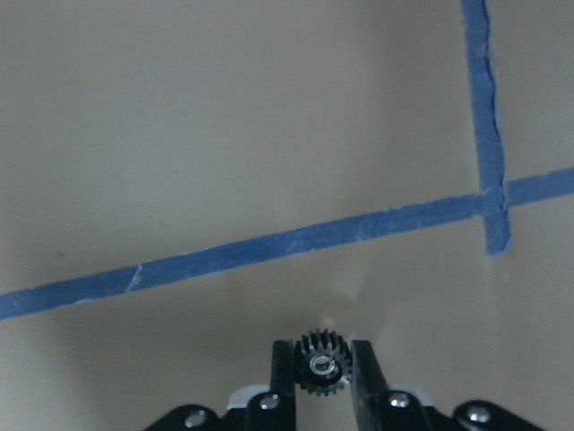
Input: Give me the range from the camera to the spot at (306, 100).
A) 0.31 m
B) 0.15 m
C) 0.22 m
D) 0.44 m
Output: B)
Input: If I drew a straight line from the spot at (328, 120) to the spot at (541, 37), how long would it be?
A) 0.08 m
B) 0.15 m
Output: A)
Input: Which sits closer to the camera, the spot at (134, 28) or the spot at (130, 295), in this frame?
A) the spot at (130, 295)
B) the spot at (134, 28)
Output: B)
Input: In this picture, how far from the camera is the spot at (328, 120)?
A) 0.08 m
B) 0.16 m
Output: B)
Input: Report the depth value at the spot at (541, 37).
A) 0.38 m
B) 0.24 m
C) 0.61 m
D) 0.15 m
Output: D)
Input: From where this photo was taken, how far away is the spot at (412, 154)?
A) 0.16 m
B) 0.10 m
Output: A)
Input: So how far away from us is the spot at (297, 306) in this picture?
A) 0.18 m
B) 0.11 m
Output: A)
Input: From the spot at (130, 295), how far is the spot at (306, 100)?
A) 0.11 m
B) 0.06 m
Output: A)
